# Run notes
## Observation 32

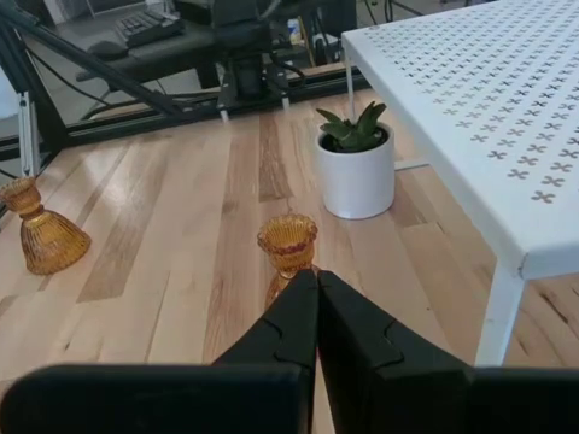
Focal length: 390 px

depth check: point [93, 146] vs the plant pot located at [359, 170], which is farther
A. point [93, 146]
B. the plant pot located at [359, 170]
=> A
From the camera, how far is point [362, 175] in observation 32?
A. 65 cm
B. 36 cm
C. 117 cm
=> B
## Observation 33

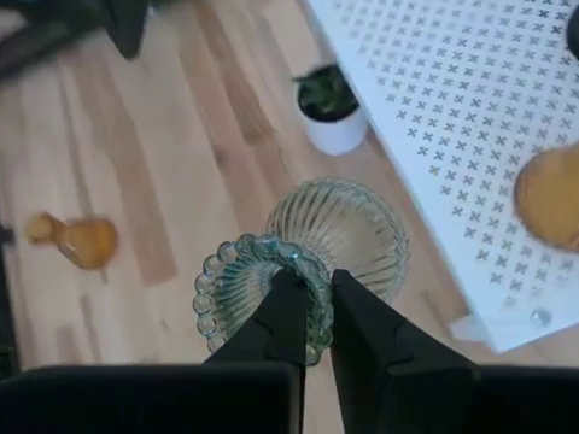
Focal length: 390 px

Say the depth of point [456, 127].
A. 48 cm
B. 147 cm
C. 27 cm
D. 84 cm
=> C
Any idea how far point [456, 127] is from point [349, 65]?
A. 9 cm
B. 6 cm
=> A
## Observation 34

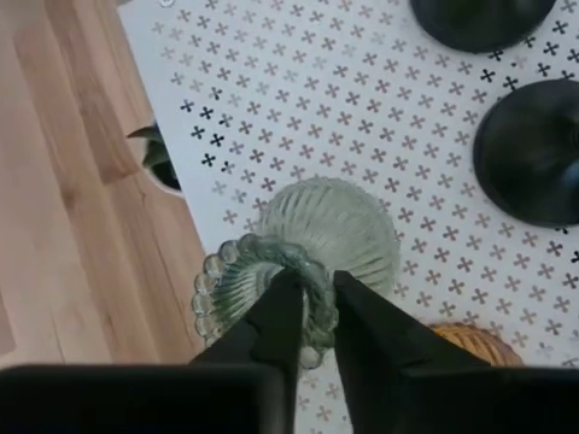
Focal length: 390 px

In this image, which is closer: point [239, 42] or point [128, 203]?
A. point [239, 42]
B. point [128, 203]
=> A
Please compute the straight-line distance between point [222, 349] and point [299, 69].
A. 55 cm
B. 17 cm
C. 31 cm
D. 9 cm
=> B
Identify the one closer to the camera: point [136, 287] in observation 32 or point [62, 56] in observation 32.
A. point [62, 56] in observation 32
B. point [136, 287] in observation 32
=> B
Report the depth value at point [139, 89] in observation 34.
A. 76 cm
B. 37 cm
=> B
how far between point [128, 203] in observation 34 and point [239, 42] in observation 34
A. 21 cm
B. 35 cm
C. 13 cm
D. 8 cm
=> A
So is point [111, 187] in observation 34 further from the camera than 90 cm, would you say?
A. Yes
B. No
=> B
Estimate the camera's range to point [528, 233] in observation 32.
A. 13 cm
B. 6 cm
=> A
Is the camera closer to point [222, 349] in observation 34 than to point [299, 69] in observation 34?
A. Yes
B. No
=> A
